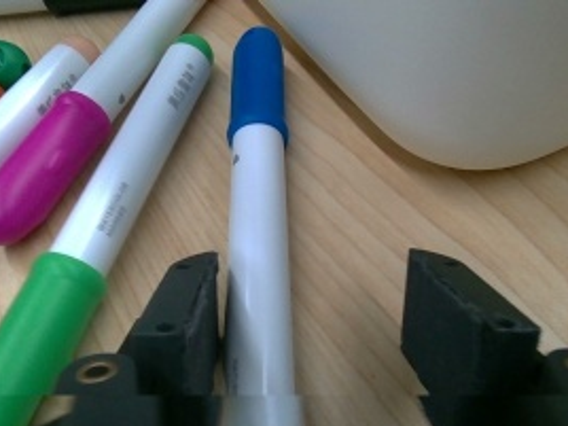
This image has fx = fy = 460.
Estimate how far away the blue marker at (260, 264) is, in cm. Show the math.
Actual size ≈ 1.2 cm
Edge pixels: (227, 264), (289, 264)
Size in pixels = 289 − 227 = 62 px
Depth = focal length × actual size / size in pixels = 460 × 1.2 / 62 = 8.9 cm
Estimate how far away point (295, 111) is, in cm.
14.9
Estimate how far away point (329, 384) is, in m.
0.10
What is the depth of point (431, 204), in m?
0.13
